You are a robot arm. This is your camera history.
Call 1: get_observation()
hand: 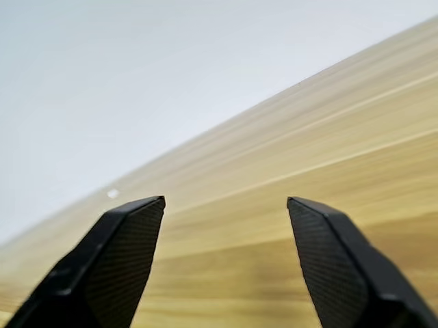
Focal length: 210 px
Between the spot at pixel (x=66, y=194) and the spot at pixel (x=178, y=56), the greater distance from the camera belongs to the spot at pixel (x=66, y=194).
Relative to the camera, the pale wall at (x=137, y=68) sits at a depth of 52.6 cm.
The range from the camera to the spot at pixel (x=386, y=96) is 25.7 cm.
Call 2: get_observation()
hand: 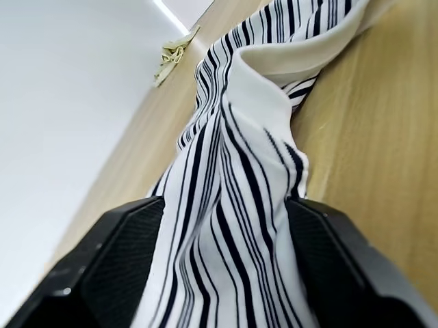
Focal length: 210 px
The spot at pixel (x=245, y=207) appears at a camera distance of 10.5 cm.
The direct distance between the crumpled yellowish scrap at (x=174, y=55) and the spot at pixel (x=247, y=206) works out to 68.5 cm.
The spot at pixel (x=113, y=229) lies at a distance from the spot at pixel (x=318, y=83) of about 14.4 cm.
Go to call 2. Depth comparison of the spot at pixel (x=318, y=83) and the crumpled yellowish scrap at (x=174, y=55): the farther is the crumpled yellowish scrap at (x=174, y=55).
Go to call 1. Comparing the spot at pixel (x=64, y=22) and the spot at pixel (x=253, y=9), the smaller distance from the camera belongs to the spot at pixel (x=253, y=9).
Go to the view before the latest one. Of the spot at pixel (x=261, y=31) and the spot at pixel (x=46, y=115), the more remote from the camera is the spot at pixel (x=46, y=115).
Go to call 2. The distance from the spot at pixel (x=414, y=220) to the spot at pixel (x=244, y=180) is 7.0 cm.
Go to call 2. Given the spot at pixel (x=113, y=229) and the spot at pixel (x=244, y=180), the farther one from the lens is the spot at pixel (x=244, y=180).
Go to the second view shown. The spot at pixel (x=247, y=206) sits 10.5 cm from the camera.
